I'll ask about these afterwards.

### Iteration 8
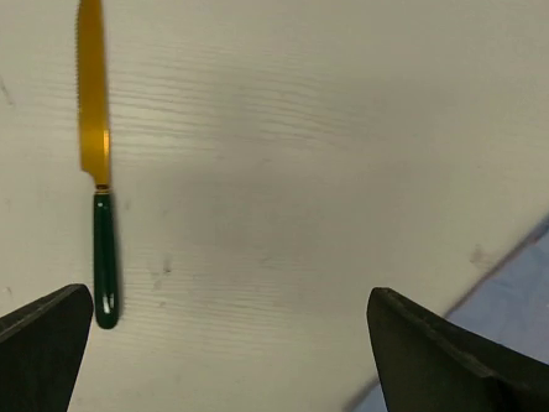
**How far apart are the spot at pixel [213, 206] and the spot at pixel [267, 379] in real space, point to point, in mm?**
about 116 mm

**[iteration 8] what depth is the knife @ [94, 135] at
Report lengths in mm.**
about 263 mm


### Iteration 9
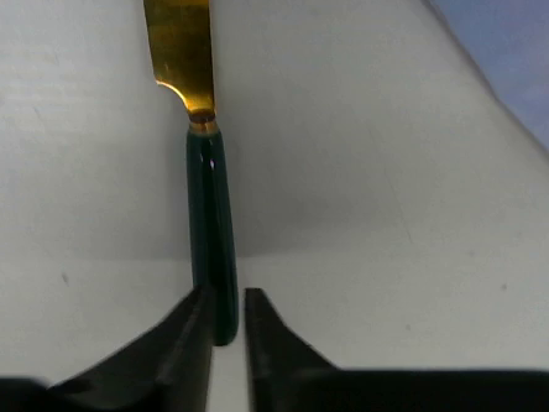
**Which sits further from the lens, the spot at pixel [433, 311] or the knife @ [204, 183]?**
the spot at pixel [433, 311]

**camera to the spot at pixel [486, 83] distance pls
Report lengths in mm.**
about 145 mm


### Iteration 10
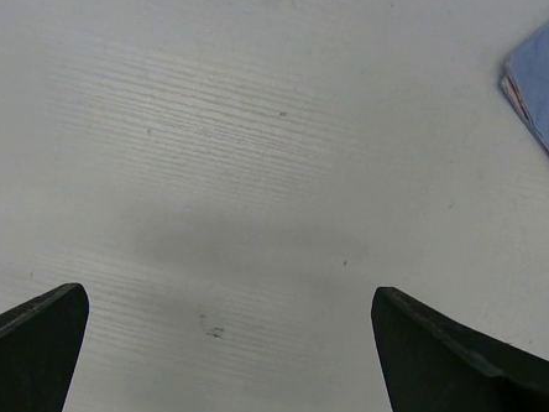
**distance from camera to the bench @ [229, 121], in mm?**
about 270 mm

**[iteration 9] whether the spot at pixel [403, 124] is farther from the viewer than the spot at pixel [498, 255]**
no

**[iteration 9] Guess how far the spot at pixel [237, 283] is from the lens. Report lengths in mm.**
about 169 mm

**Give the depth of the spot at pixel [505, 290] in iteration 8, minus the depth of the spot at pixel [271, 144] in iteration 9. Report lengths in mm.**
160 mm

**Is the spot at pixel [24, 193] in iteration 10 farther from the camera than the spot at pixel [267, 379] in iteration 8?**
no

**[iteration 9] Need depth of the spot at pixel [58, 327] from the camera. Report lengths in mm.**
about 166 mm

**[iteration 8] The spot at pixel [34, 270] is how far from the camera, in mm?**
about 275 mm

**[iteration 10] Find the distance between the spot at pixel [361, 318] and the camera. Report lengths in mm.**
about 284 mm

